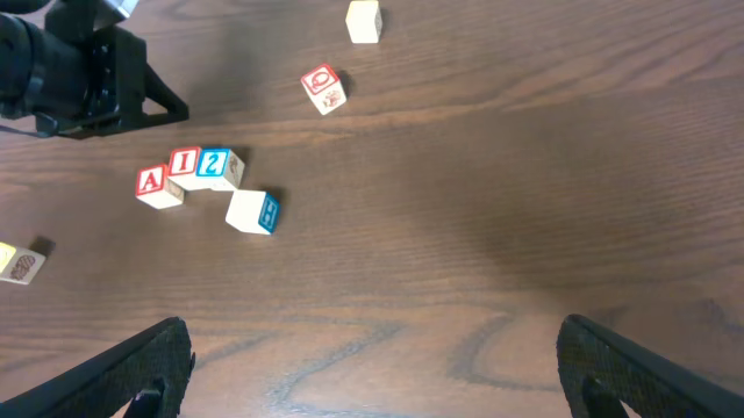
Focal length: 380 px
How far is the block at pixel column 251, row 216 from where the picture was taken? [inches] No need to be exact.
The depth is 12in.
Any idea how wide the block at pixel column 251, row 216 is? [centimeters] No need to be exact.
About 4cm.
